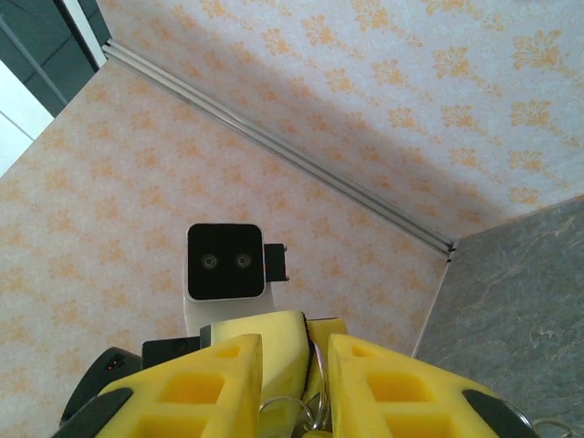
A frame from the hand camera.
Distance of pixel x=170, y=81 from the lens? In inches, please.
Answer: around 33.1 inches
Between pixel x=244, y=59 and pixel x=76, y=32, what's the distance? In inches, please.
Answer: around 81.5 inches
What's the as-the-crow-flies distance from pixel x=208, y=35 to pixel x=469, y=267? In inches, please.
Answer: around 26.4 inches
